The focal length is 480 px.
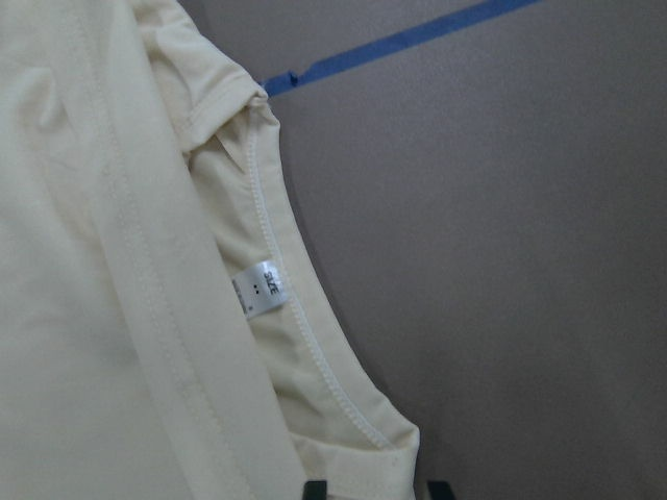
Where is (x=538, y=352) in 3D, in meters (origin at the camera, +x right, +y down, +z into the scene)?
(0.083, 0.043, 0.196)

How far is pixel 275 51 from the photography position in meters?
0.250

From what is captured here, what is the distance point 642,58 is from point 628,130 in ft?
0.122

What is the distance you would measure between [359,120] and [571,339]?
0.444ft

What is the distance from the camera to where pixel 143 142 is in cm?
22.0

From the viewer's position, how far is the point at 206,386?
0.194m

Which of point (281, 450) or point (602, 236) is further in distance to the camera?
point (602, 236)

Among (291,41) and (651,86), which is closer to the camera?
(651,86)

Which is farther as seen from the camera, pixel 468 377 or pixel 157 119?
pixel 157 119

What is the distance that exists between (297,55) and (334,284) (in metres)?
0.122

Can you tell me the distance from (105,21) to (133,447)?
0.206 m

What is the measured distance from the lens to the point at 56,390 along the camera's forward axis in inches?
8.61

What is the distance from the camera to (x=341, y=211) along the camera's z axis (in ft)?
0.723

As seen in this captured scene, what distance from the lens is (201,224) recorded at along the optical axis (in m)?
0.211

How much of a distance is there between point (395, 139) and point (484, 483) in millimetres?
152

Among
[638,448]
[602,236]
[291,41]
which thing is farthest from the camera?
[291,41]

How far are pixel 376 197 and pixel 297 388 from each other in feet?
0.299

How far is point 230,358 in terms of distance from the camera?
0.197m

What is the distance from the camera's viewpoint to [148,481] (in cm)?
19.9

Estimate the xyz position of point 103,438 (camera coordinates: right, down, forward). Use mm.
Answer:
(-101, 83, 210)

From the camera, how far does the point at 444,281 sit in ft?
0.684

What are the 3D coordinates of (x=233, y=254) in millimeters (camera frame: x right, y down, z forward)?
(-45, 3, 216)

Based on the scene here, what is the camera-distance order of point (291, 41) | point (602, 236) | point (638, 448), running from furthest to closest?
point (291, 41)
point (602, 236)
point (638, 448)
